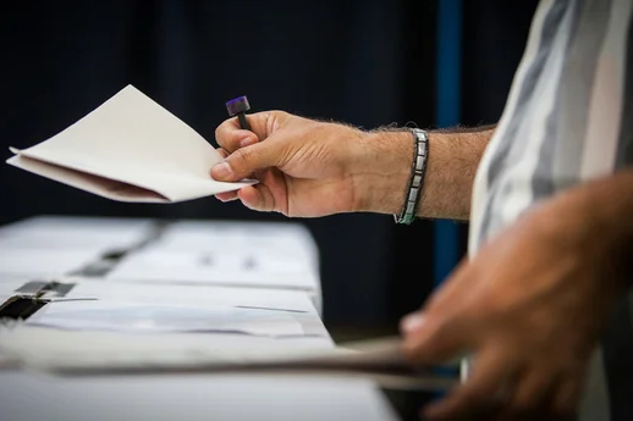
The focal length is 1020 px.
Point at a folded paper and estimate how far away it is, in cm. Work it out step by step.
Pixel: (130, 154)
Edge pixels: (12, 149), (252, 181)
Apparent size = sqrt((252 - 12)^2 + (181 - 149)^2) = 242 px
Actual size: about 18.5 cm
Depth = focal length * actual size / apparent size = 1020 * 18.5 / 242 = 78.0 cm
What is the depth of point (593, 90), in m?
0.644
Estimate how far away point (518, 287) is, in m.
0.537
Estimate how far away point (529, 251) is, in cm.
54.3
